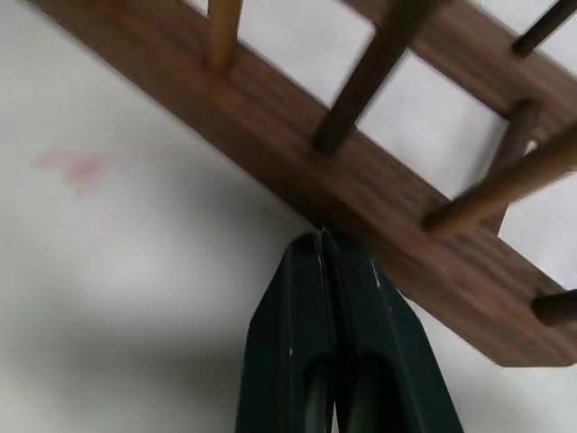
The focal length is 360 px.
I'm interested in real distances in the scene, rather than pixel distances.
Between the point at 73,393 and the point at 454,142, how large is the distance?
0.477 feet

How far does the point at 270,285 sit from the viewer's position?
0.077m

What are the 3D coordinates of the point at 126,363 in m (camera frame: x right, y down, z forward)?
(-0.036, 0.034, 0.081)

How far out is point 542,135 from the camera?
5.64 inches

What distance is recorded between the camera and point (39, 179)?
3.58 inches

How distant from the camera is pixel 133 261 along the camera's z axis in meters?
0.090

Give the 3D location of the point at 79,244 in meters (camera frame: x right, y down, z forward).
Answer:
(-0.051, 0.007, 0.088)

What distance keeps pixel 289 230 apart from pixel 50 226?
0.199 ft

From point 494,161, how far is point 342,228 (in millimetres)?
71

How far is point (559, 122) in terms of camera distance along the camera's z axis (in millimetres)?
143

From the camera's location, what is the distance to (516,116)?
0.468 ft

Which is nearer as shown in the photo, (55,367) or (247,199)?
(55,367)

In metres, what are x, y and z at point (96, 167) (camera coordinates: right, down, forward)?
(-0.051, -0.013, 0.096)

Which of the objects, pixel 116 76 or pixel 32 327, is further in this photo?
pixel 116 76

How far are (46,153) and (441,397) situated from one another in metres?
0.105

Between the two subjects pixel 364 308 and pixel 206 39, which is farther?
pixel 206 39

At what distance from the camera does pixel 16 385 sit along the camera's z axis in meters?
0.074

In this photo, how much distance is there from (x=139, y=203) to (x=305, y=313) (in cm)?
5.8

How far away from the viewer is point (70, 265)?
0.282 ft

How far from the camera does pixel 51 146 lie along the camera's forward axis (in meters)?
0.095
